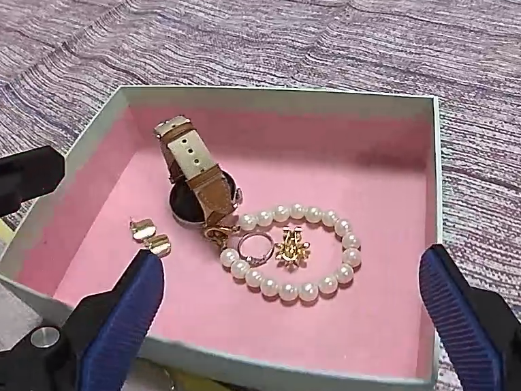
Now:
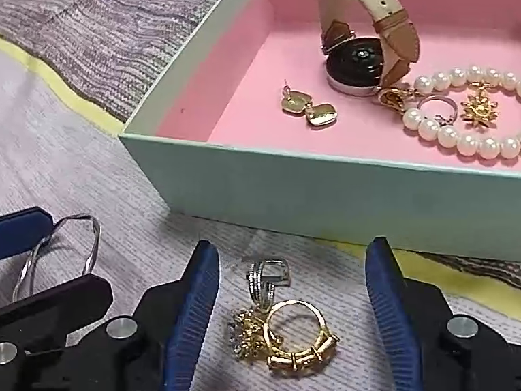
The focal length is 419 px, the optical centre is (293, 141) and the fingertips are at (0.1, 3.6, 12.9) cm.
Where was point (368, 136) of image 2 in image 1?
[193, 270]
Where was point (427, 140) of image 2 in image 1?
[238, 279]
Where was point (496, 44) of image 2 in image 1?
[335, 170]
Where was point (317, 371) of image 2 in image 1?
out of view
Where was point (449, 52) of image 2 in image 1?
[285, 181]
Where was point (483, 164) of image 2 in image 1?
[283, 304]
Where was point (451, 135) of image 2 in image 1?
[256, 277]
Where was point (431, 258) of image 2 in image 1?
[223, 384]
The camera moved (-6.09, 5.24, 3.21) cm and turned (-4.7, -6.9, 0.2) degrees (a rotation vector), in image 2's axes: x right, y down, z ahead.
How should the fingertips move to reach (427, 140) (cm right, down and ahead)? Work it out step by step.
Same point in image 1: (238, 279)
Lens distortion: small
With the camera's turn undone = (238, 279) rotated by (4.7, 6.9, -0.2) degrees = (290, 241)
Parallax in x = 290 - 427 = -137 px
Pixels from centre = 290 - 293 = -3 px
Depth = (focal length × move right - pixels from centre × move ahead) / parallax = (419 × (-6.09) - (-3) × 3.21) / (-137) = (-2551.71 - (-9.63)) / (-137) = -2542.08 / (-137) = 18.6 cm
Right of the camera ≈ 6.1 cm
Down from the camera ≈ 0.0 cm
From the fingertips = (right, down, depth) - fingertips = (6.1, 0.0, 18.6) - (0.1, 3.6, 12.9) = (6.0, -3.6, 5.7) cm
Would the fingertips close on that exact spot? no
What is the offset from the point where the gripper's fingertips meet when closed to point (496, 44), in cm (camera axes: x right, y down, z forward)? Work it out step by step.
Same point in image 1: (335, 170)
Lens distortion: too large to triangulate
Estimated depth ≈ 21.1 cm
Right of the camera ≈ 11.4 cm
Down from the camera ≈ -5.5 cm
From the fingertips = (right, down, depth) - fingertips = (11.4, -5.5, 21.1) - (0.1, 3.6, 12.9) = (11.3, -9.1, 8.2) cm
Would the fingertips close on that exact spot? no
